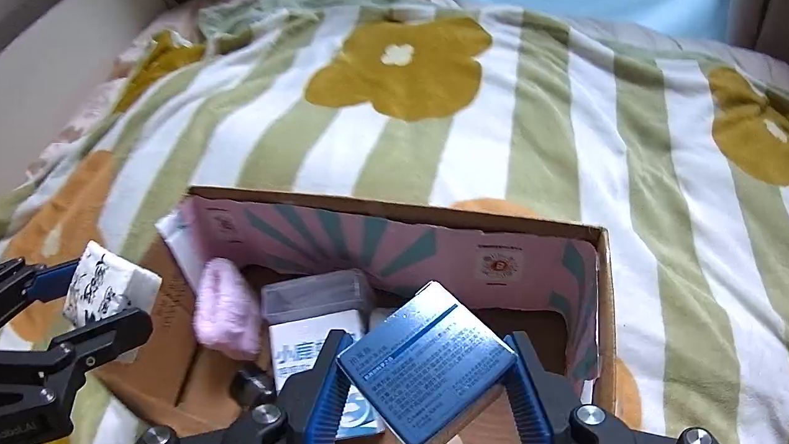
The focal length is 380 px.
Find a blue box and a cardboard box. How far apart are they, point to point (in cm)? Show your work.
Blue box: at (430, 365), depth ≈ 9.7 cm
Cardboard box: at (174, 383), depth ≈ 25.5 cm
Offset across the image ≈ 22.7 cm
Depth offset = 25.5 − 9.7 = 15.8 cm
Straight-line distance = √(offset across the image² + depth offset²) = √(22.7² + 15.8²) = 27.7 cm
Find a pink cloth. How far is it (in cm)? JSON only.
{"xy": [226, 315], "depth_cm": 25.7}
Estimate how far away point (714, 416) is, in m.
0.200
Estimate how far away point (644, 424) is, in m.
0.212
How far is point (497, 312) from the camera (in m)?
0.280
